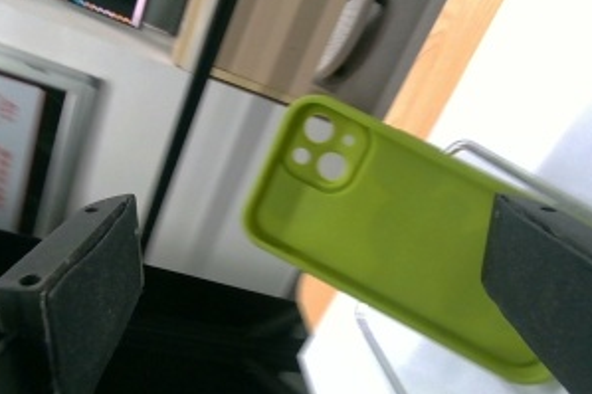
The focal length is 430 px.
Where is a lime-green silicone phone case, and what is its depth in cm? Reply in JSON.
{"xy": [369, 210], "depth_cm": 19.6}
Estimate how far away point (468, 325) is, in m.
0.197
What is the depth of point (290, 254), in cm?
20.8
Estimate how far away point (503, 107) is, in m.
0.261
